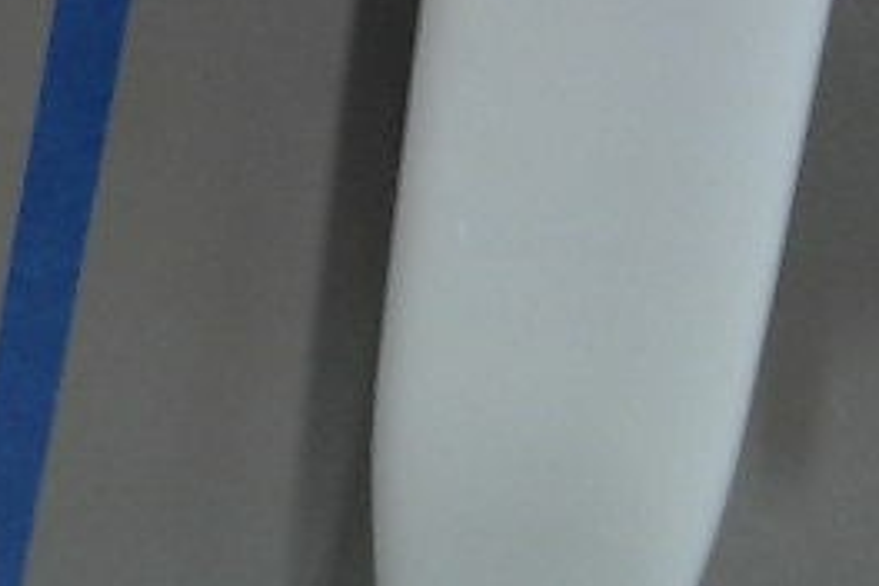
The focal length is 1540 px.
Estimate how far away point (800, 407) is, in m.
0.21
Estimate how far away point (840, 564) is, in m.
0.21
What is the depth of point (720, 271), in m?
0.16
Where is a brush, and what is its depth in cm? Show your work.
Position in the image: (654, 58)
Endpoints: (403, 145), (787, 209)
Apparent span = √((787 - 403)² + (209 - 145)²) = 389 px
Physical span ≈ 4.1 cm
Depth = focal length · physical span / apparent span = 1540 · 4.1 / 389 = 16.2 cm
